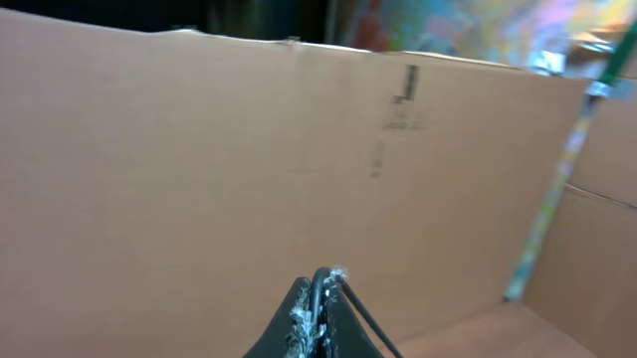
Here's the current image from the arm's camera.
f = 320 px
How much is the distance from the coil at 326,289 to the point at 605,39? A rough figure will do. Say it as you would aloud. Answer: Not in this picture.
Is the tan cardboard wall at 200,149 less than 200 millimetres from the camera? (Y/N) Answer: N.
